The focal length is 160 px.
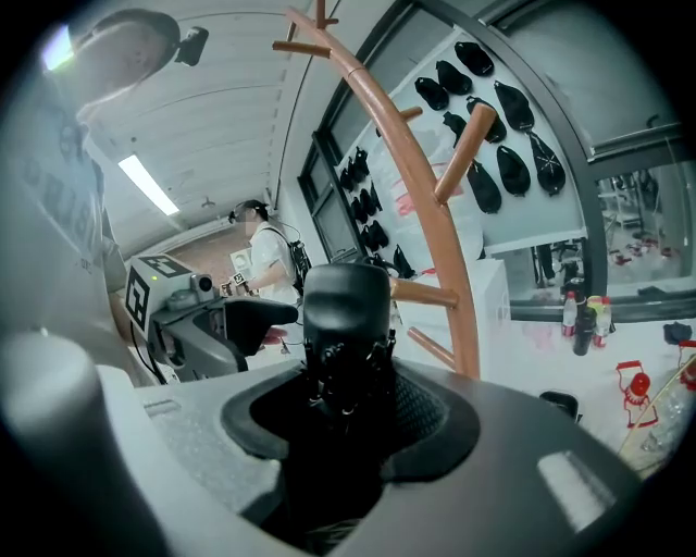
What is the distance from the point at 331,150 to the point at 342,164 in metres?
0.309

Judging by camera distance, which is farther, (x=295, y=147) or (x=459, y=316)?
(x=295, y=147)

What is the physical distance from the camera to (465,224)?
36.0 centimetres

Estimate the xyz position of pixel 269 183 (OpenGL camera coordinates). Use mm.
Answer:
(-1434, 1725, -2537)

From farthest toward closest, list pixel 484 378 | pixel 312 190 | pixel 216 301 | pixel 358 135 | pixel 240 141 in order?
1. pixel 312 190
2. pixel 240 141
3. pixel 358 135
4. pixel 484 378
5. pixel 216 301

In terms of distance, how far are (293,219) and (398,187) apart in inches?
93.26

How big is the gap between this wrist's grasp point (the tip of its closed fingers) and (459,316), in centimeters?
13.2

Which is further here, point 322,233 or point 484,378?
point 322,233

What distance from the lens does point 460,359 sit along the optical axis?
0.543 feet

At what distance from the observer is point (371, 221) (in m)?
1.487

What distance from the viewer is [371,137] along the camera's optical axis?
1.063 metres

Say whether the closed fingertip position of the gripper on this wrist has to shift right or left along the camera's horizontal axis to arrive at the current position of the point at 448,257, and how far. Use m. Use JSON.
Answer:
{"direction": "right", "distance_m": 0.103}

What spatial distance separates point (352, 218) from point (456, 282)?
1.597 meters

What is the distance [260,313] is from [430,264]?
44.5cm

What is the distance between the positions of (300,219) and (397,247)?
5.408 feet

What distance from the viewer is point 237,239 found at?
273.5 centimetres

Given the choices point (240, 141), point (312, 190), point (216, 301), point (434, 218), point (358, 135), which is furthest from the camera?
point (312, 190)

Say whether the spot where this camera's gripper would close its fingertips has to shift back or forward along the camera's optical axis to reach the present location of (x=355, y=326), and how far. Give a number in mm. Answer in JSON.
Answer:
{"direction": "back", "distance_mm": 20}

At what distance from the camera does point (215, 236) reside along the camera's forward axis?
2.564 m

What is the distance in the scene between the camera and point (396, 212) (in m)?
0.460

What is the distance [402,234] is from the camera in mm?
482

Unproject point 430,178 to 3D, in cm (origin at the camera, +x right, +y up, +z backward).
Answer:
(7.7, 9.6, -13.3)

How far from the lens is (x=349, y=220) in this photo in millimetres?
1614

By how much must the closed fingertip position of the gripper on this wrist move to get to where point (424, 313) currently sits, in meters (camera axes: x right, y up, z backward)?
(0.235, -0.051, -0.358)

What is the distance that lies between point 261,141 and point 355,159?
53.70 inches

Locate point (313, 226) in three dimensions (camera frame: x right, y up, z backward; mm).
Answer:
(-542, 805, -2425)

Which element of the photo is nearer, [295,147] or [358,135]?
[358,135]
